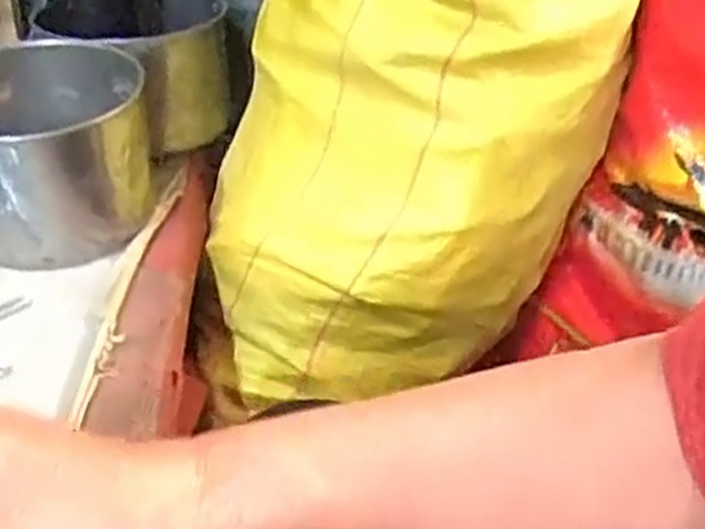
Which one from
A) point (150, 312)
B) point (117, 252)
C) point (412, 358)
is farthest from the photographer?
point (412, 358)

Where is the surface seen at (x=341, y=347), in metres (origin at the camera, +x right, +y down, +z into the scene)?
(-0.007, 0.055, 0.601)

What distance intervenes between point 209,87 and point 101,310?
0.203 m

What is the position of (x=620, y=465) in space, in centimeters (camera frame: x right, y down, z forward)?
(9.9, 7.5, 33.7)

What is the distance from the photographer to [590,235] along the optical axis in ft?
2.071

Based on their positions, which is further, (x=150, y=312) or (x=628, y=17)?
(x=628, y=17)

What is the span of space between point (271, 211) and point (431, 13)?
0.526ft

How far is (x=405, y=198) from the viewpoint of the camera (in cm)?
55.9

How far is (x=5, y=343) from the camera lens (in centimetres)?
48.5

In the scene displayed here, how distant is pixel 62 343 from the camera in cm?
48.7

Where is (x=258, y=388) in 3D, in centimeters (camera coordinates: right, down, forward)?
(-6.3, 8.3, 60.0)

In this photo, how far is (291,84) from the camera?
56.6 centimetres

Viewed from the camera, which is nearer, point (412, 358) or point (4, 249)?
point (4, 249)

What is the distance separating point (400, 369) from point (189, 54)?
26.1 centimetres

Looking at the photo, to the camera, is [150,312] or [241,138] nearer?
[150,312]

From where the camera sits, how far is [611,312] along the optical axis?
62.3 centimetres

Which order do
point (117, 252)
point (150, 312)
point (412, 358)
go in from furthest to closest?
1. point (412, 358)
2. point (117, 252)
3. point (150, 312)

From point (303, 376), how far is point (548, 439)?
0.277 meters

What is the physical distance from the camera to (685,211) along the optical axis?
1.817ft

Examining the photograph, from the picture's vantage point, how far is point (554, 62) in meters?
0.532

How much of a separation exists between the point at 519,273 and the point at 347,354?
0.130 meters

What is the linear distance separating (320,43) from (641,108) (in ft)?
0.683

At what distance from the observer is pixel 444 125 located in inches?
20.86
